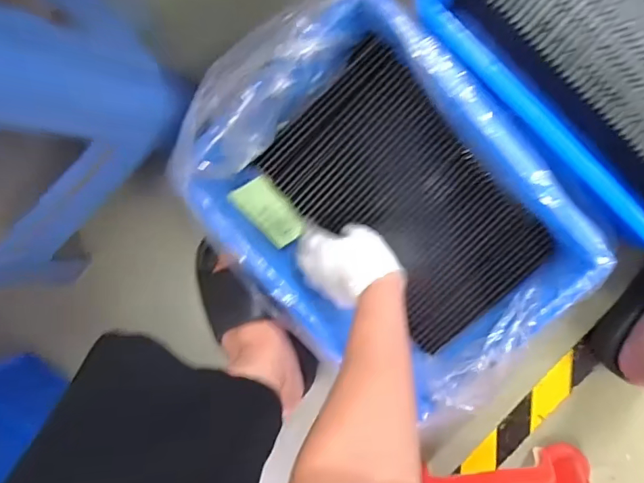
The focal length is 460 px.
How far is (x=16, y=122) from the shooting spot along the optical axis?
17.72 inches

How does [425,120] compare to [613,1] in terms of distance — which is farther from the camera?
[425,120]

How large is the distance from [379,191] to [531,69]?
248 mm

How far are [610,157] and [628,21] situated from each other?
0.162m

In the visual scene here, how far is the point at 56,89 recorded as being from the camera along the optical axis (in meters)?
0.484

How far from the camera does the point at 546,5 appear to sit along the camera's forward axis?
1.521ft

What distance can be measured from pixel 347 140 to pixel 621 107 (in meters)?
0.319

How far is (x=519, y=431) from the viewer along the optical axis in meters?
0.608

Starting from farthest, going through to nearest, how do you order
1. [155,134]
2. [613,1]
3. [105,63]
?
1. [155,134]
2. [105,63]
3. [613,1]

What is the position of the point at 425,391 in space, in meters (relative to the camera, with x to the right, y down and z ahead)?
(0.124, 0.176, 0.526)

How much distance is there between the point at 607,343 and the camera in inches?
21.33

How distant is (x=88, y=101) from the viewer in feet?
1.689

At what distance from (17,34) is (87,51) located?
0.070 m

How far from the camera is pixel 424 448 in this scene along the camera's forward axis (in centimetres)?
63.6

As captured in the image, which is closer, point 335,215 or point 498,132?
point 498,132

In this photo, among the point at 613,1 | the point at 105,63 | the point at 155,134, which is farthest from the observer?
the point at 155,134

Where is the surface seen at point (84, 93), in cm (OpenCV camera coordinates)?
(-23.5, -14.9, 51.1)

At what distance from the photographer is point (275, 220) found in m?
0.599

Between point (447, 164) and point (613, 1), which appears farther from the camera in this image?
point (447, 164)

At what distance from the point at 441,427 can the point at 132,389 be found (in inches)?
17.15

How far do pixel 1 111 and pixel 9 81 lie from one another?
2.9cm

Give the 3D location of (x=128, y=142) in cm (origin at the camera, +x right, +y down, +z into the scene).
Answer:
(-21.2, -11.1, 55.8)

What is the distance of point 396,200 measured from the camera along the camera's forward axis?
0.598 meters
